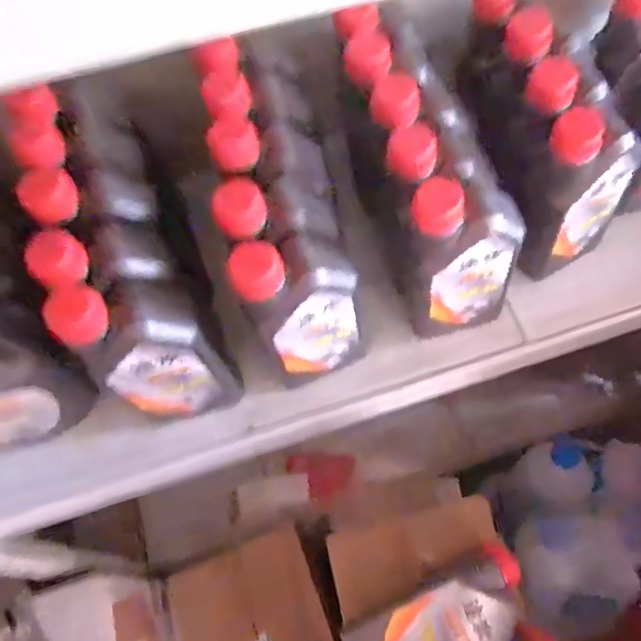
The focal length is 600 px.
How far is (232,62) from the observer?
0.63 meters

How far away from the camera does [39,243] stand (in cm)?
56.9

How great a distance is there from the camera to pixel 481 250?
0.56 meters

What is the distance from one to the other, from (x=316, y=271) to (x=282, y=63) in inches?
9.46

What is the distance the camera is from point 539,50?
1.980 feet

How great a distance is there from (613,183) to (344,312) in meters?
0.31

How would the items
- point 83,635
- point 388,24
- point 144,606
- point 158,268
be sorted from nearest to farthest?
1. point 158,268
2. point 388,24
3. point 83,635
4. point 144,606

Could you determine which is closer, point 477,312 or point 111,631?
point 477,312

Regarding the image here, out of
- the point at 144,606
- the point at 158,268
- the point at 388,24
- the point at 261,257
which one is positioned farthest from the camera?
the point at 144,606

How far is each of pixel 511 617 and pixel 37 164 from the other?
2.327 ft

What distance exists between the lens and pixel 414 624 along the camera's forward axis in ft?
2.23

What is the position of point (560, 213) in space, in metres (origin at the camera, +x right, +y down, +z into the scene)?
(0.263, -0.115, 0.636)

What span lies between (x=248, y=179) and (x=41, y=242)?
0.613 feet

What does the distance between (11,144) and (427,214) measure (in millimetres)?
400

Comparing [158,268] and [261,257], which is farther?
[158,268]

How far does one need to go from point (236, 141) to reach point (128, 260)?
0.498 ft

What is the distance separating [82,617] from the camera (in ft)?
2.98

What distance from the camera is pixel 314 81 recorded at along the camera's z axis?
2.134ft

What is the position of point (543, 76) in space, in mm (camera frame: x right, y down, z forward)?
(219, -236, 581)

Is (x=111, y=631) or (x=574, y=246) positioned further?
(x=111, y=631)

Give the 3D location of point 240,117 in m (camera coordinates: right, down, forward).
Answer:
(-0.073, -0.194, 0.616)

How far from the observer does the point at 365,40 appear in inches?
25.67

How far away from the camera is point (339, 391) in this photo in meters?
0.93
